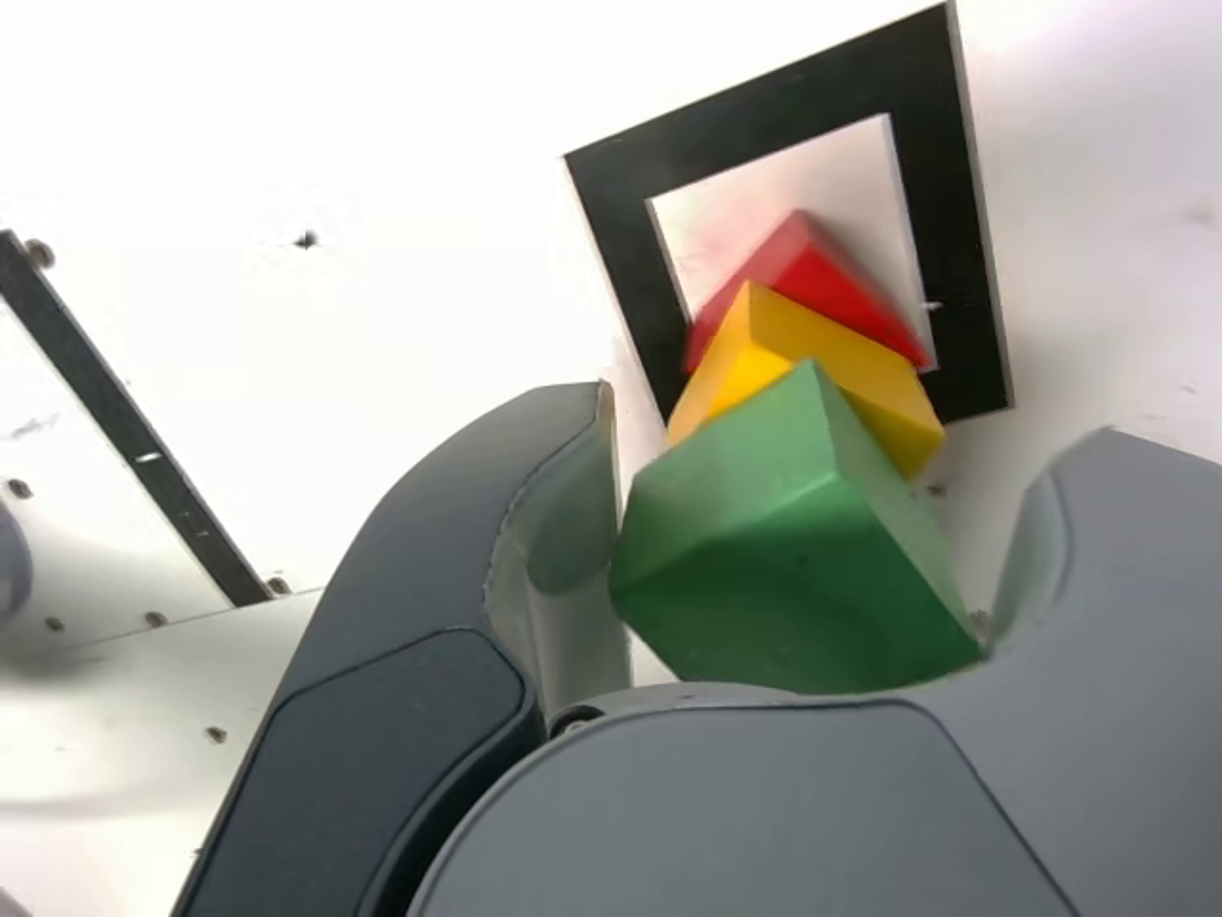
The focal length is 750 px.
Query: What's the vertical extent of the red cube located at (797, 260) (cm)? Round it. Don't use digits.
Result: Four centimetres.
